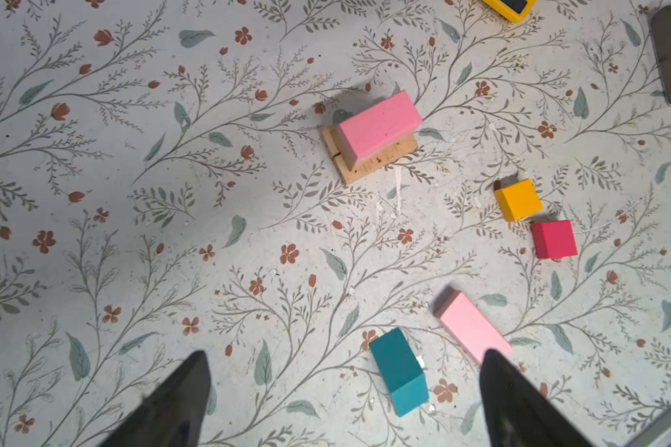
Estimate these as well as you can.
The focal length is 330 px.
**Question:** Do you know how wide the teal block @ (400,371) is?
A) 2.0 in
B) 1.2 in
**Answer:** B

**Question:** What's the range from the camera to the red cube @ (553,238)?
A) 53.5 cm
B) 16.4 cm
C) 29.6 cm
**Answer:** C

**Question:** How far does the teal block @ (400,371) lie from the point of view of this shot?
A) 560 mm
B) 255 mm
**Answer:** B

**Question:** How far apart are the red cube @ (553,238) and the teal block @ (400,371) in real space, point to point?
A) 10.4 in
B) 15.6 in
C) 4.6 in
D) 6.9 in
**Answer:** D

